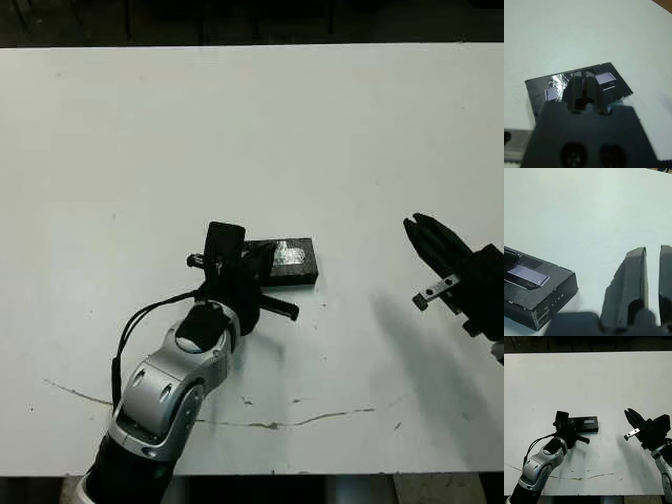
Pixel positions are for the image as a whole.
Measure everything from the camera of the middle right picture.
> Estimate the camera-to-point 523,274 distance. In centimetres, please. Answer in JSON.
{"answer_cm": 21.9}
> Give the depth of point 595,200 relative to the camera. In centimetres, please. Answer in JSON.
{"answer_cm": 45.0}
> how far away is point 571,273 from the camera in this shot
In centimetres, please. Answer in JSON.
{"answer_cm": 21.9}
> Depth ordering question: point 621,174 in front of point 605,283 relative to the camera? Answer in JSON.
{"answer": false}
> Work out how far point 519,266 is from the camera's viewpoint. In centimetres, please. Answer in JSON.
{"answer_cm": 22.9}
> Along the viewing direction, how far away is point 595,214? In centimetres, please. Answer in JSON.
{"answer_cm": 39.0}
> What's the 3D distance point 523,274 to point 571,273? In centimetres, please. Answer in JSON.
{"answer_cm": 4.1}
